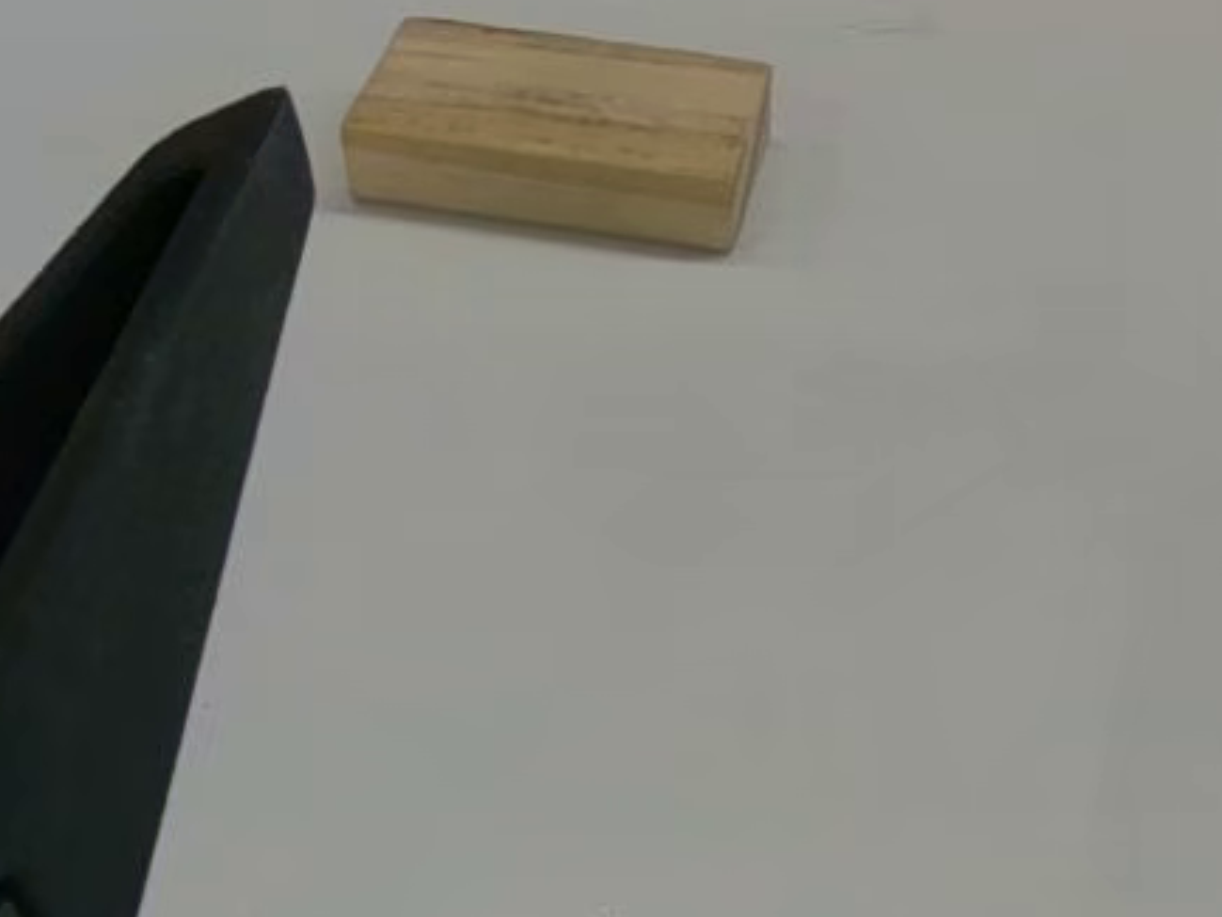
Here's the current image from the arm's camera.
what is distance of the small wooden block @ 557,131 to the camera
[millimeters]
273 millimeters.
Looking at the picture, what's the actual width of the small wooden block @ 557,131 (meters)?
0.031 meters.
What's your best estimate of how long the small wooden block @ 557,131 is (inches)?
2.5 inches.
